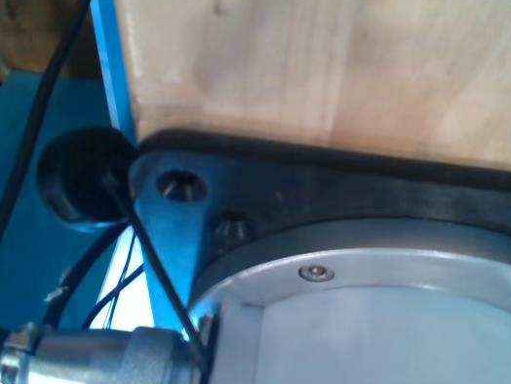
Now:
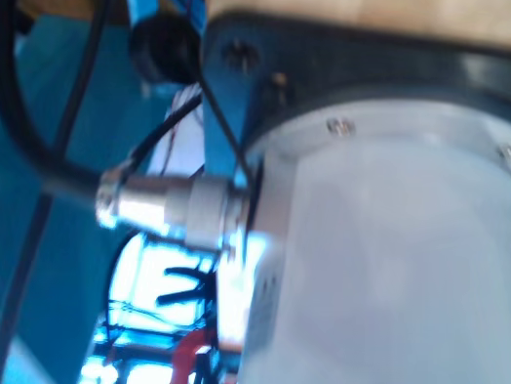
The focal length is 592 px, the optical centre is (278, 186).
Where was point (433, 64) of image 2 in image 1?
[432, 196]
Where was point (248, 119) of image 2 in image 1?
[198, 253]
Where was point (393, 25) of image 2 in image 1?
[378, 150]
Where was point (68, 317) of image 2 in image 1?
out of view
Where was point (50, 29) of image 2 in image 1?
[21, 86]
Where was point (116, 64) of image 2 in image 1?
[89, 120]
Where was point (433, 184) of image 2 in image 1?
[438, 346]
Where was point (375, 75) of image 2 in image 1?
[357, 207]
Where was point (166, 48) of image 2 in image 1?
[86, 176]
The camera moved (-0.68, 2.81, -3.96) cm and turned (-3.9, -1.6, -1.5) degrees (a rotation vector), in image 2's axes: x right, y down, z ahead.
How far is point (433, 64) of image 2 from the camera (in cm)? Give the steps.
Same point in image 1: (432, 196)
Lens distortion: small
With the camera's turn undone = (432, 196) rotated by (3.9, 1.6, 1.5) degrees = (450, 160)
Parallax in y = 160 − 64 = 96 px
Pixels from centre = 160 − 186 = -26 px
Depth = (focal length × move down − pixels from centre × move ahead) / parallax = (592 × 2.81 − (-26) × (-3.96)) / 96 = (1663.52 − 102.96) / 96 = 1560.56 / 96 = 16.3 cm
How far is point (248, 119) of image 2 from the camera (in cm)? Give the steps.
Same point in image 1: (198, 253)
Lens distortion: small
With the camera's turn undone = (198, 253) rotated by (3.9, 1.6, 1.5) degrees = (214, 210)
Parallax in y = 210 − 119 = 91 px
Pixels from centre = 210 − 186 = 24 px
Depth = (focal length × move down − pixels from centre × move ahead) / parallax = (592 × 2.81 − 24 × (-3.96)) / 91 = (1663.52 − (-95.04)) / 91 = 1758.56 / 91 = 19.3 cm
